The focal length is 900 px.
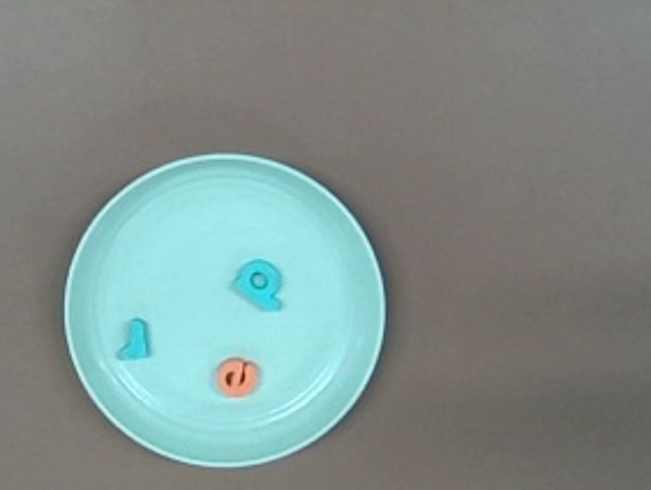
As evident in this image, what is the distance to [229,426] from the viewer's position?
0.575 m

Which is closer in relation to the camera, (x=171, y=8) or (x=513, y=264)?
(x=171, y=8)

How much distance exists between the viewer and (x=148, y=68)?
1.801 feet

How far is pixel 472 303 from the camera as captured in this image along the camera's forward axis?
0.585 metres

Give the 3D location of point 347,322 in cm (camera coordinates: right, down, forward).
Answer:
(1.3, 4.9, 56.9)

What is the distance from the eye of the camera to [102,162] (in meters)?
0.556

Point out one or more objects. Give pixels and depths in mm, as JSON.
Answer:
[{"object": "green plate", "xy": [195, 225], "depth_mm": 559}]

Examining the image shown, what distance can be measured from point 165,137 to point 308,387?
0.602ft

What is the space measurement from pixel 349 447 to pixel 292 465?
0.132ft

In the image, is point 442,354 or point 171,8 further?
point 442,354

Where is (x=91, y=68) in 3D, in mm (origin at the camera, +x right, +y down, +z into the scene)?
(-146, -110, 547)

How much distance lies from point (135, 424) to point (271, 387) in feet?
0.295

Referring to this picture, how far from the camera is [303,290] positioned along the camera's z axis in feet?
1.873

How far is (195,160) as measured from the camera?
0.533 metres

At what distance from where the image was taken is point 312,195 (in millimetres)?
548

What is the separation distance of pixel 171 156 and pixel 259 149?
0.182ft

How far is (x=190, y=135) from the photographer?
1.828 feet
